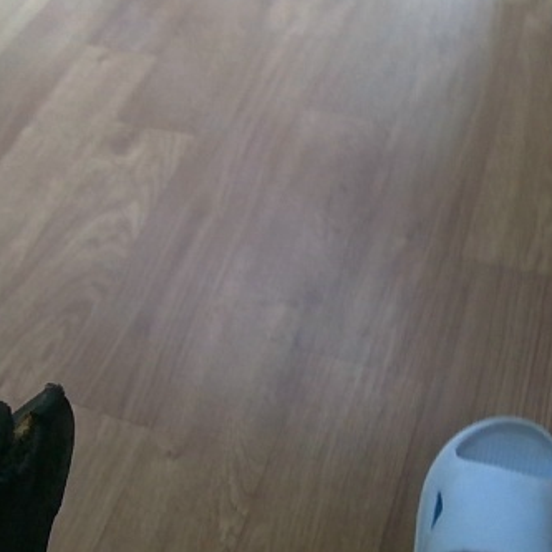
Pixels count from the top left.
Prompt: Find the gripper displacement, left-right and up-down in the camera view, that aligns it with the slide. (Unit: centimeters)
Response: Adjust 12.3 centimetres right and 26.8 centimetres down.

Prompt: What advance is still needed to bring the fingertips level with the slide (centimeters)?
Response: About 18.7 centimetres, forward only.

